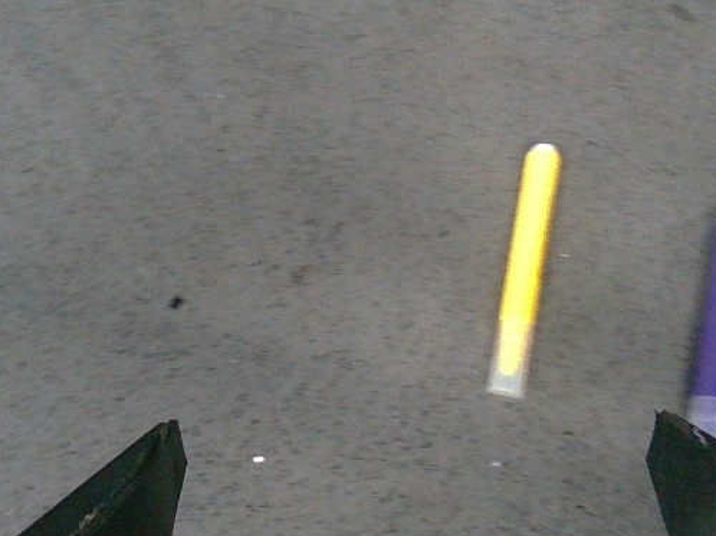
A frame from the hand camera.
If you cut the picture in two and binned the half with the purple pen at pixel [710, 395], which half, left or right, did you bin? right
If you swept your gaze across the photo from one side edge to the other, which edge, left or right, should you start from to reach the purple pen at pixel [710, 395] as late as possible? left
